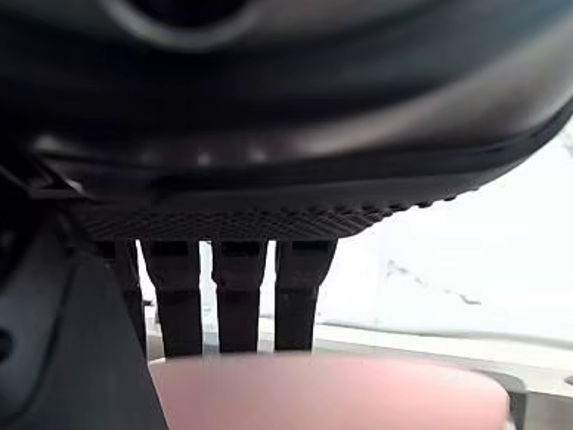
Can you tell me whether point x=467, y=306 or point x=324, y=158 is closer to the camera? Point x=324, y=158.
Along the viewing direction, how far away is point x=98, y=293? Approx. 62 mm.
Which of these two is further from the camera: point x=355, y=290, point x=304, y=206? Point x=355, y=290.
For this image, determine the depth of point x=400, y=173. Approx. 69 mm.
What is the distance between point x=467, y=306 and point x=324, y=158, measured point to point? Approx. 396 mm.
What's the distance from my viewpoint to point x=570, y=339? Approx. 358 mm.
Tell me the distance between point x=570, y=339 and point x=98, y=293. Approx. 393 mm.
